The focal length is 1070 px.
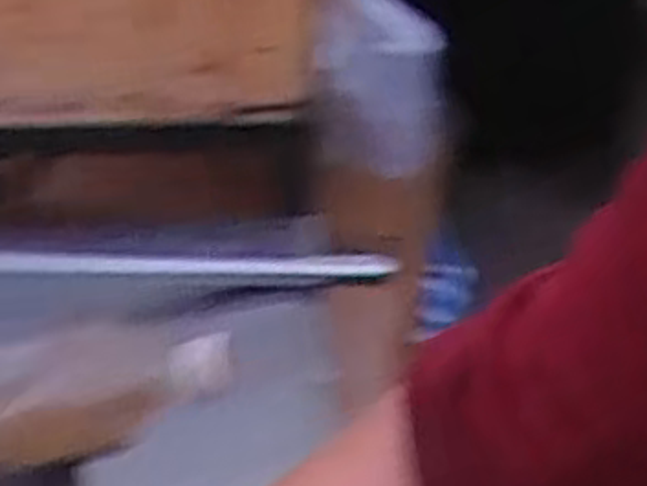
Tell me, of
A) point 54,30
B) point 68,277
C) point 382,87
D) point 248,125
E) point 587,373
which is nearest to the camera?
point 587,373

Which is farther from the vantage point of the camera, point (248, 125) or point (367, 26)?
point (367, 26)

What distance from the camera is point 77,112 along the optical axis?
79.5 cm

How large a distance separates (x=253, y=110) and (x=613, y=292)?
1.774 ft

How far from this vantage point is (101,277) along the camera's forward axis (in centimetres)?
72.2

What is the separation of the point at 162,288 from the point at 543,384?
456 millimetres

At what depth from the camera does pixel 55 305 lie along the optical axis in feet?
2.393

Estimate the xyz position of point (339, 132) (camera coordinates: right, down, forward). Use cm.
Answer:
(1.9, -12.5, 121.2)

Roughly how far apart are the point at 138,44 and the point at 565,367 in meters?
0.770

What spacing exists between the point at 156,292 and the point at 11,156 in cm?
17.4

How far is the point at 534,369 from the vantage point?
0.312m

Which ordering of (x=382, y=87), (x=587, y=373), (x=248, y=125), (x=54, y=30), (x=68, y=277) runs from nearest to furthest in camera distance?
(x=587, y=373) < (x=68, y=277) < (x=248, y=125) < (x=54, y=30) < (x=382, y=87)

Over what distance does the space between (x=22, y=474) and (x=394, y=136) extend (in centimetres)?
82.8

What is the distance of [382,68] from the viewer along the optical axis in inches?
50.78

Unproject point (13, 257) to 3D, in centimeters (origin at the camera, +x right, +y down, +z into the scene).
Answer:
(-20.0, 0.9, 70.6)

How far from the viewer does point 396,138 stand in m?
1.299

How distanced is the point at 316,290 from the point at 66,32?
355mm

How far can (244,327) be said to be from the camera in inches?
29.84

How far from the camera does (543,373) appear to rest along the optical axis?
30.9 cm

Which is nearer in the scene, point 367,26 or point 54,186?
point 54,186

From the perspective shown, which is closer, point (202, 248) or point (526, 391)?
point (526, 391)

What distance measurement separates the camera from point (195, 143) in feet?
2.675

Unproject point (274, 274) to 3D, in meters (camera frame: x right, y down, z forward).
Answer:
(-0.034, 0.022, 0.753)
